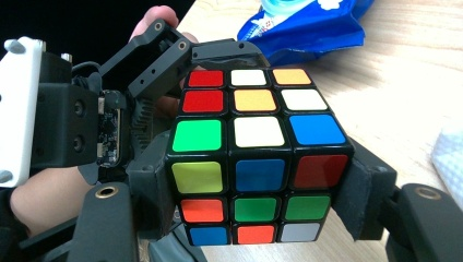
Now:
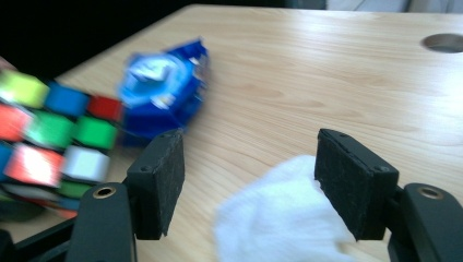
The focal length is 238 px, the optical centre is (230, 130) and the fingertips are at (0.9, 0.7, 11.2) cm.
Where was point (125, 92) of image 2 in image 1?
[271, 0]
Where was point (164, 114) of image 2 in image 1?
[339, 16]
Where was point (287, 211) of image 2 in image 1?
out of view
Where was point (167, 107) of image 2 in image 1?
[342, 6]
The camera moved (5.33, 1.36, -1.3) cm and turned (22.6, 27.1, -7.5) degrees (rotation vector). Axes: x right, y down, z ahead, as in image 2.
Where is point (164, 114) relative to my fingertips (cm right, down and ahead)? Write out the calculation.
Same point in image 1: (339, 16)
Lens distortion: small
Corrected for the turn = (339, 16) rotated by (-22.6, -27.1, 7.5) degrees = (221, 129)
Shift in x = 221 − 164 = 57 px
Pixels from centre = 221 − 230 = -9 px
Depth = (focal length × move right − pixels from centre × move ahead) / shift = (238 × 5.33 − (-9) × (-1.3)) / 57 = (1268.54 − 11.7) / 57 = 1256.84 / 57 = 22.0 cm
Right of the camera = (x − centre x) × depth / focal length = (164 − 230) × 22.0 / 238 = -6.1 cm
Down from the camera = (y − centre y) × depth / focal length = (114 − 130) × 22.0 / 238 = -1.5 cm
Offset = (right, down, depth) − fingertips = (-6.1, -1.5, 22.0) − (0.9, 0.7, 11.2) = (-7.0, -2.2, 10.8) cm
Is that point where the fingertips would close? no
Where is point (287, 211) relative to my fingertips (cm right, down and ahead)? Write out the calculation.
Same point in image 1: out of view, so can't triangulate
Estimated depth ≈ 17.8 cm
Right of the camera = (x − centre x) × depth / focal length = (287 − 230) × 17.8 / 238 = 4.3 cm
Down from the camera = (y − centre y) × depth / focal length = (211 − 130) × 17.8 / 238 = 6.1 cm
Offset = (right, down, depth) − fingertips = (4.3, 6.1, 17.8) − (0.9, 0.7, 11.2) = (3.4, 5.4, 6.6) cm
Is that point where the fingertips would close? no
